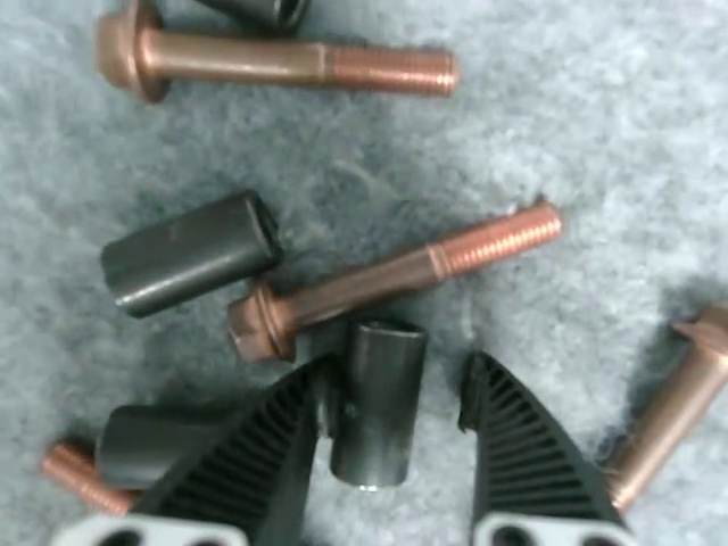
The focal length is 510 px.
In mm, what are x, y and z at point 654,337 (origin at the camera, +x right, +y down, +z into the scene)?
(58, 13, 108)

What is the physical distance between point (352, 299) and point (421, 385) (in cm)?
2.6

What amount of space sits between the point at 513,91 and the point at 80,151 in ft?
0.290

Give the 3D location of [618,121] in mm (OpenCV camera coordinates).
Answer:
(48, -30, 103)

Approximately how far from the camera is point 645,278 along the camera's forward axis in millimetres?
107

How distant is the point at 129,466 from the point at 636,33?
0.428ft

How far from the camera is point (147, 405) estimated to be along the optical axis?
0.112 metres

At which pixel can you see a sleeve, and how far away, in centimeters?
[149, 445], 10.1 centimeters

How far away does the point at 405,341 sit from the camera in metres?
0.101

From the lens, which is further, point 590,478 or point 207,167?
point 207,167

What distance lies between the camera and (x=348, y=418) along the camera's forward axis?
0.104 meters

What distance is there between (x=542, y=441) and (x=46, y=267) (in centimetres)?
10.5

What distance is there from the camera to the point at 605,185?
104 mm

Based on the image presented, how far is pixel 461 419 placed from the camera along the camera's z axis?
0.354 ft

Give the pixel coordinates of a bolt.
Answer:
[387, 279]

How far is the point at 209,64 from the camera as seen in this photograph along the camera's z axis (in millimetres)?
97

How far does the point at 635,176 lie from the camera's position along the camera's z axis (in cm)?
10.4
